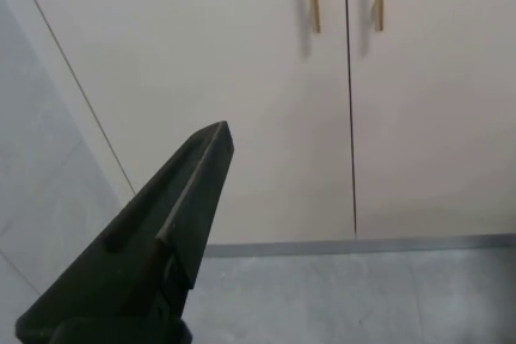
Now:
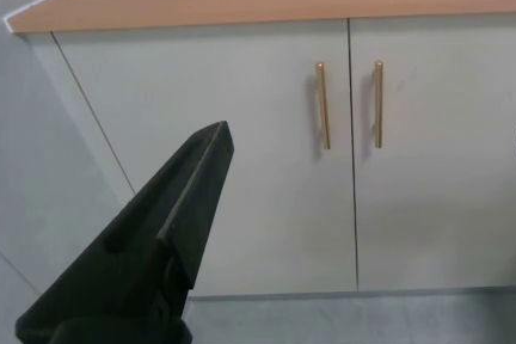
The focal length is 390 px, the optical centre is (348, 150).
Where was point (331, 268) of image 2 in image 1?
[325, 209]
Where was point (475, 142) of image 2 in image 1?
[496, 31]
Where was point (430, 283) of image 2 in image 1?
[439, 230]
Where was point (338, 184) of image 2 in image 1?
[332, 91]
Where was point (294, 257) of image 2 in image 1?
[282, 194]
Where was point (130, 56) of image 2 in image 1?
out of view
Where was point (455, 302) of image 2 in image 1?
[468, 256]
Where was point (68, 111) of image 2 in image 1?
out of view
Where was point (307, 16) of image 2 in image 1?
out of view
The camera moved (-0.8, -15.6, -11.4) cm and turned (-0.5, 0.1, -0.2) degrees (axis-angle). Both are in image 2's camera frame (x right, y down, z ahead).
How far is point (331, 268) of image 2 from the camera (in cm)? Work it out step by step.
In image 1: (325, 209)
Lens distortion: small
Without the rotation = (325, 209) rotated by (0.5, -0.1, 0.2) degrees = (324, 205)
Disparity in y = 205 - 268 = -63 px
Pixels from centre = 205 - 150 = 55 px
Depth = (focal length * move down - pixels from centre * move ahead) / disparity = (390 * (-15.6) - 55 * (-11.4)) / (-63) = (-6084 - (-627)) / (-63) = -5457 / (-63) = 86.6 cm
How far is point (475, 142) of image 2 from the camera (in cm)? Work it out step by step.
In image 1: (496, 31)
Lens distortion: small
Without the rotation = (496, 31) rotated by (0.5, -0.1, 0.2) degrees = (496, 28)
Disparity in y = 28 - 142 = -114 px
Pixels from centre = 28 - 150 = -122 px
Depth = (focal length * move down - pixels from centre * move ahead) / disparity = (390 * (-15.6) - (-122) * (-11.4)) / (-114) = (-6084 - 1390.8) / (-114) = -7474.8 / (-114) = 65.6 cm
